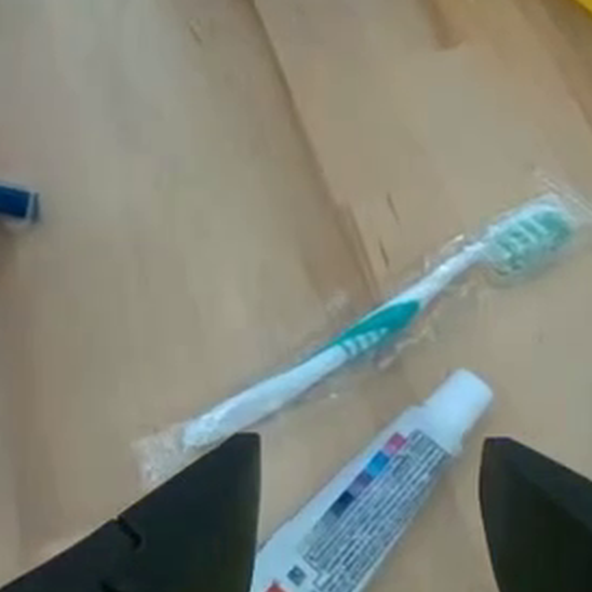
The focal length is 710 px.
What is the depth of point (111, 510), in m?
0.231
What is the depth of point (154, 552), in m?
0.068
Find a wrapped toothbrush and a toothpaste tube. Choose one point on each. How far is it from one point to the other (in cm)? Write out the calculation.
Wrapped toothbrush: pixel (368, 338), depth ≈ 24.7 cm
Toothpaste tube: pixel (368, 515), depth ≈ 21.2 cm
Gap in the image plane ≈ 5.4 cm
Depth gap = 24.7 − 21.2 = 3.5 cm
Straight-line distance = √(gap in the image plane² + depth gap²) = √(5.4² + 3.5²) = 6.4 cm
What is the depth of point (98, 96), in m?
0.305
